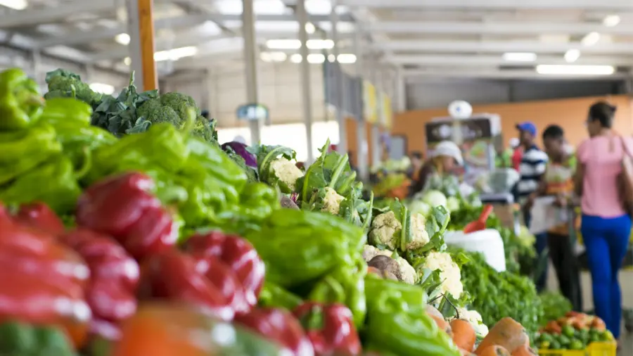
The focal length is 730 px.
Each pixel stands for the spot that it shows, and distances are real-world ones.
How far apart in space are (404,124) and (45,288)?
2357 cm

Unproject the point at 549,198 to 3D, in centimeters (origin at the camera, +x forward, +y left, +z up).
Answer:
(774, -246, -21)

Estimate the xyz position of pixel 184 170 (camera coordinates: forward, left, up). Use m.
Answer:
(1.44, 0.26, 0.01)

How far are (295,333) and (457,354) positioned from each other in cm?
55

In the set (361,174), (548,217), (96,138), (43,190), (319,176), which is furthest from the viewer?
(361,174)

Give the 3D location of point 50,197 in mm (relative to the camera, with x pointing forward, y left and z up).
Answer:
(1245, 452, -33)

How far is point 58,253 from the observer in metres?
0.89

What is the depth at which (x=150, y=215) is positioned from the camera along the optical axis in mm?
1144

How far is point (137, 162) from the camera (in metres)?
1.36

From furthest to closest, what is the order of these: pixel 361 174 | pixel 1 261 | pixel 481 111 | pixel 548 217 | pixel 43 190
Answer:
pixel 481 111 → pixel 361 174 → pixel 548 217 → pixel 43 190 → pixel 1 261

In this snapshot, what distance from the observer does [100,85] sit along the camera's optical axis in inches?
798

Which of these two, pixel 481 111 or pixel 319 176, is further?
pixel 481 111

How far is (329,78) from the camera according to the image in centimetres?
963

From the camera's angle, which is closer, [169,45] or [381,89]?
[169,45]

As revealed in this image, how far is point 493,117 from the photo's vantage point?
9523mm

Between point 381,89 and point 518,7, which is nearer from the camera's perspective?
point 518,7

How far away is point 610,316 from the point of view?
6102 mm

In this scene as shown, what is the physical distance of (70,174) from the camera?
128 centimetres

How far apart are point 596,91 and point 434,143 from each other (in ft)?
66.5

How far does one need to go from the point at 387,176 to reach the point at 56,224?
34.5 feet

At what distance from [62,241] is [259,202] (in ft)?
1.98

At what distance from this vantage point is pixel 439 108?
25.7 metres

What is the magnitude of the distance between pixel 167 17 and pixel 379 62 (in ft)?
25.6
